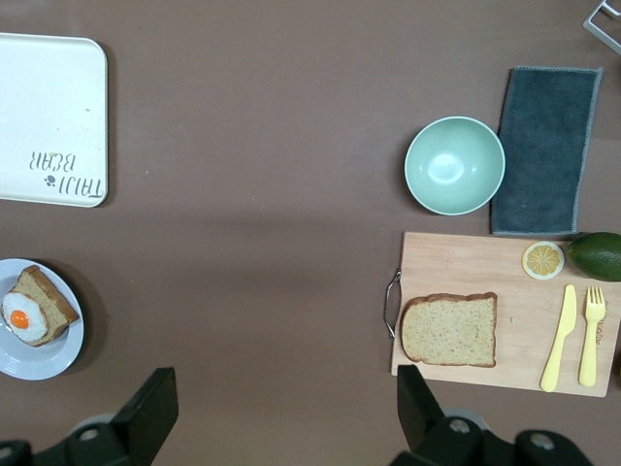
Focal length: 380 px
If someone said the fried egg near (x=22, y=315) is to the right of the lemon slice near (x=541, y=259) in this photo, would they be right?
no
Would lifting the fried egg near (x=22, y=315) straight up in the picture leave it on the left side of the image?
yes
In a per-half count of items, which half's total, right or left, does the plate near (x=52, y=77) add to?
left
